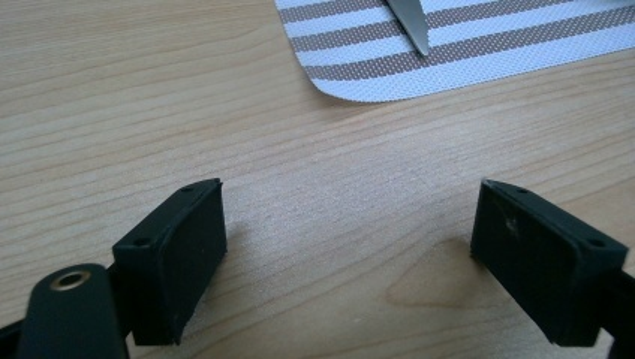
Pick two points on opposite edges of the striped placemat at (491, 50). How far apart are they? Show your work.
True size ≈ 14.4 cm
Endpoints: (295, 50), (613, 50)
Size in the image = 613 - 295 = 318 px
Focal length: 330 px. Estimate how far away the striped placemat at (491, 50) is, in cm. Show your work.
Distance = focal length × true size / size in the image = 330 × 14.4 / 318 = 14.9 cm
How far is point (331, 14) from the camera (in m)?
0.158
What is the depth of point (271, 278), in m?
0.099
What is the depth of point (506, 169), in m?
0.118
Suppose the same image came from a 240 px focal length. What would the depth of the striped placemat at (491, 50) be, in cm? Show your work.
Distance = focal length × true size / size in the image = 240 × 14.4 / 318 = 10.9 cm
